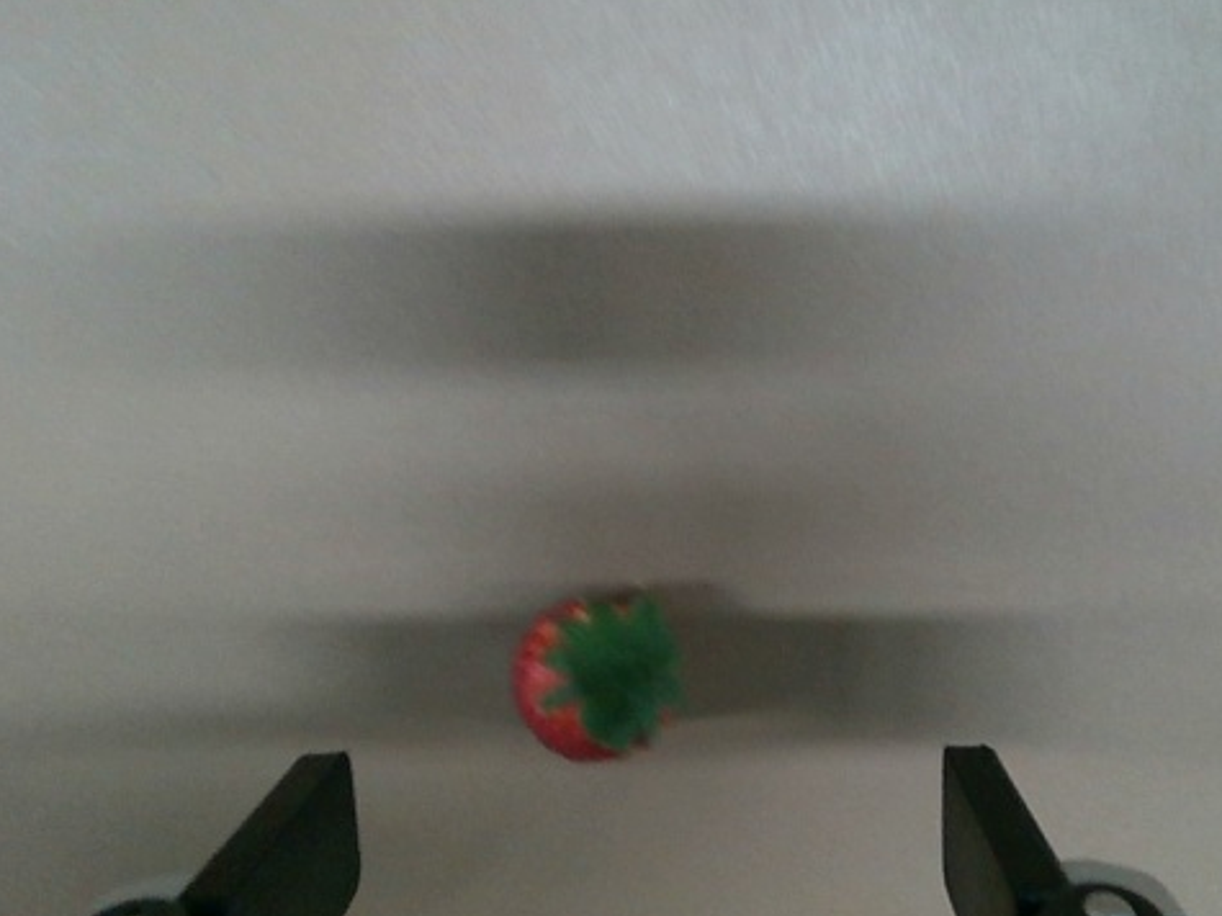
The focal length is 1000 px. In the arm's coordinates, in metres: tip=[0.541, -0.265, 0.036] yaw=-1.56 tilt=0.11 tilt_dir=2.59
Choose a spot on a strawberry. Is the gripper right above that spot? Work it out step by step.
Strawberry: pixel (592, 675)
Where the gripper would land: (669, 672)
Error right in the picture ≈ -0.014 m
Error up in the picture ≈ 0.003 m
Picture right, in the arm's axes = (cos(yaw), sin(yaw)) = (cos(-1.56), sin(-1.56)) = (0.011, -1.000)
Picture up, in the arm's axes = (-sin(yaw), cos(yaw)) = (1.000, 0.011)
Move = error right × picture right + error up × picture up = -0.014 × (0.011, -1.000) + 0.003 × (1.000, 0.011) = (0.003, 0.014) m
New position = tip + move = (0.541, -0.265) + (0.003, 0.014) = (0.544, -0.251) m
Distance to move = √(0.003² + 0.014²) = 0.014 m
Lined up (within 0.02 m)? 0.014 < 0.02, so yes
